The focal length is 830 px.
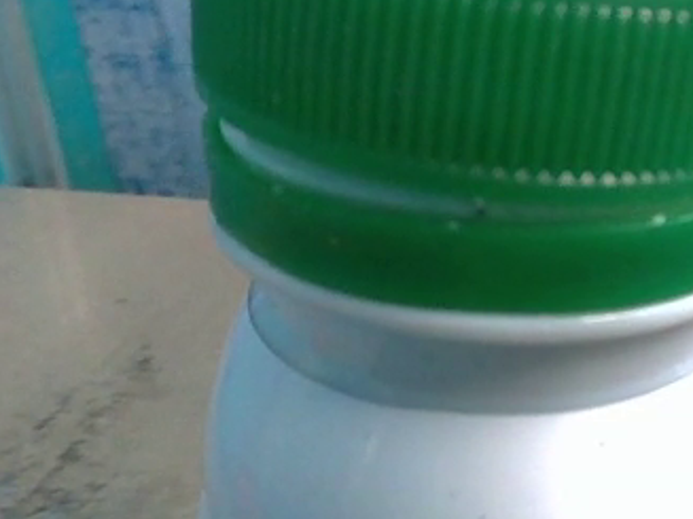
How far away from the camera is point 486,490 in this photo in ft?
0.155

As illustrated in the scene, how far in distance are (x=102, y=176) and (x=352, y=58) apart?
83.4 cm

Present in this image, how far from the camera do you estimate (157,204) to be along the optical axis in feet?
2.395

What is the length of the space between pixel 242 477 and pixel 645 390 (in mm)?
27

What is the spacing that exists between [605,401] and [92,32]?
790mm

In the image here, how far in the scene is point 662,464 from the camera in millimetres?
49

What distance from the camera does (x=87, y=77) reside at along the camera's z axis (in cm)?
79.3

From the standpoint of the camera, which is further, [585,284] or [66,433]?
[66,433]

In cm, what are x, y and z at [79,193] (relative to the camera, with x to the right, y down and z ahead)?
(-23.2, -5.7, 76.6)

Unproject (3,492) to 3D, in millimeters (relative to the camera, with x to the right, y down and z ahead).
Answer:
(-163, 112, 414)

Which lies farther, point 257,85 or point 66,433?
point 66,433

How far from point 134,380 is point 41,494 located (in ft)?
0.314

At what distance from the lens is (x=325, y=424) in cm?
5.2

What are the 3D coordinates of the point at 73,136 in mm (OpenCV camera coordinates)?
(-256, -116, 827)

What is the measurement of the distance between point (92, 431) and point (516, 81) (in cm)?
44.9

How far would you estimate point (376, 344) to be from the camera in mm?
48

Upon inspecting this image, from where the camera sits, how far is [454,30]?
3.8 centimetres

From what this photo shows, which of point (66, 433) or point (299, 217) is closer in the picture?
point (299, 217)

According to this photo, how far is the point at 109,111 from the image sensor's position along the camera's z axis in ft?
2.634

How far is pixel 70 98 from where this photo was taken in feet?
2.652

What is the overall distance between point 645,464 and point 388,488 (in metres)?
0.016
